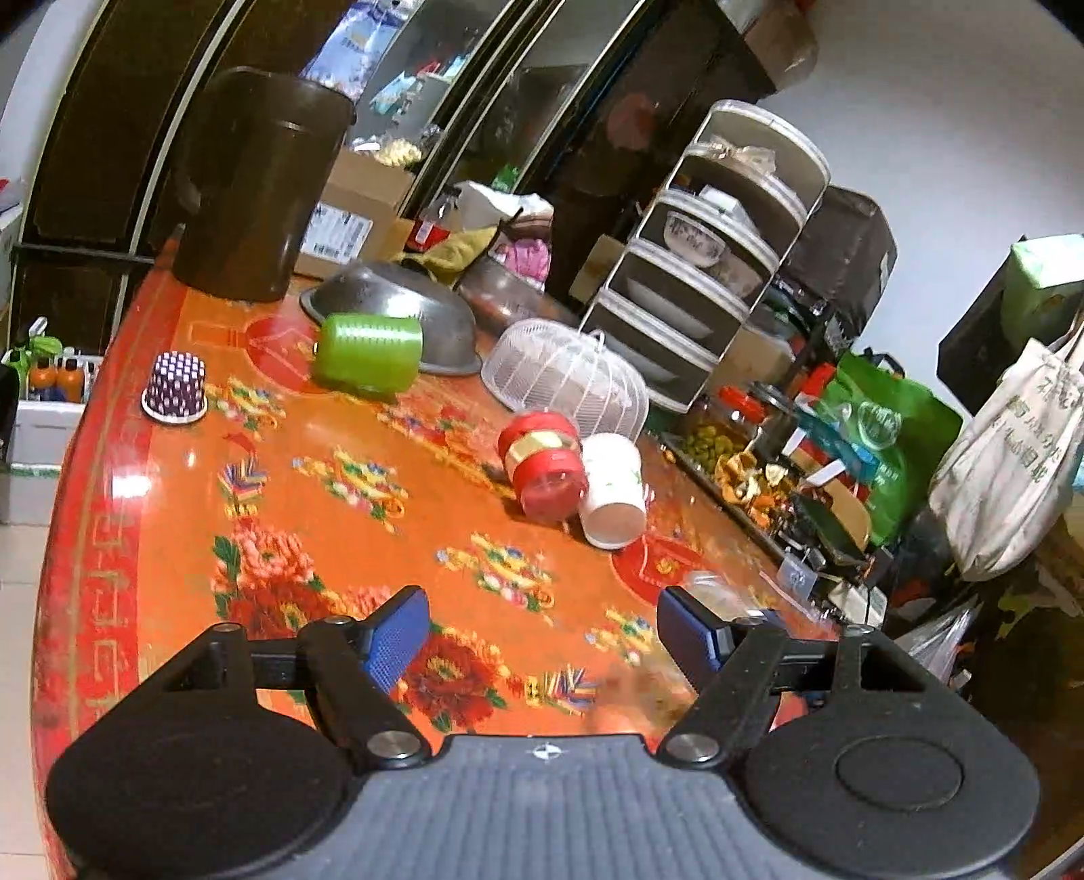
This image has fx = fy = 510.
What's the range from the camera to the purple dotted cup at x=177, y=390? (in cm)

24.8 centimeters from the camera.

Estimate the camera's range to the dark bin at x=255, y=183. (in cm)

39.2 centimeters or so.

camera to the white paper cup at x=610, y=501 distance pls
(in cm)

It's roughly 38.4 centimeters from the lens.

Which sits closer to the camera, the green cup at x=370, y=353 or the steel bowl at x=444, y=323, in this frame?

The green cup, it seems.

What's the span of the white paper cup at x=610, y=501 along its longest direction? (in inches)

I make the white paper cup at x=610, y=501 about 3.9 inches.

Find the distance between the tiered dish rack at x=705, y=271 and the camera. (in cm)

Somewhere near 69.5 centimeters.

